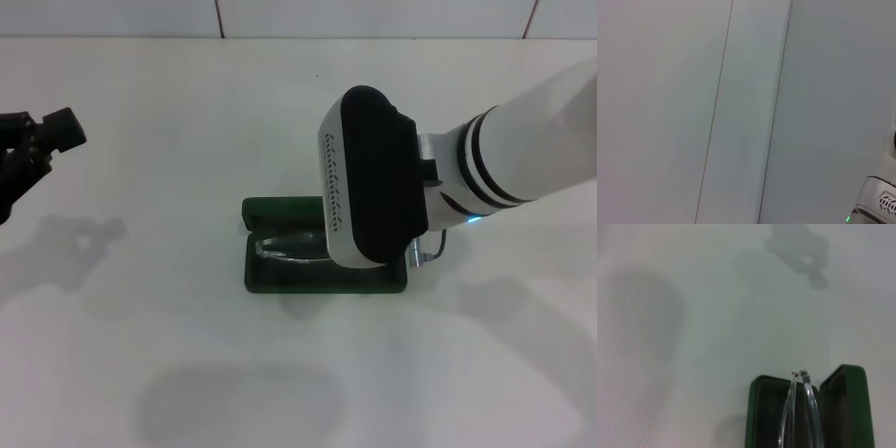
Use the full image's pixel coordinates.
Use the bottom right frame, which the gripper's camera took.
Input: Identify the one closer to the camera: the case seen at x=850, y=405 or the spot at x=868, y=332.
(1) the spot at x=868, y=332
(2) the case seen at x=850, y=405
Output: 2
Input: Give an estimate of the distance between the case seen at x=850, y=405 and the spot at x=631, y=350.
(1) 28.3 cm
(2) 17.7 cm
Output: 2
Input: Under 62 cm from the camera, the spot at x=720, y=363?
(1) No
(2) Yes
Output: 2
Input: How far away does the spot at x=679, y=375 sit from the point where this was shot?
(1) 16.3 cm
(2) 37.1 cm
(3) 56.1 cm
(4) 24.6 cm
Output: 4
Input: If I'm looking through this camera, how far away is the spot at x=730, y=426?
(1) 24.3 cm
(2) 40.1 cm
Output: 1
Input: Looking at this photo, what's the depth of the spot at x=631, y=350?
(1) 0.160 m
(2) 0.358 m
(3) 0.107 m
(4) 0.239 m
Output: 4
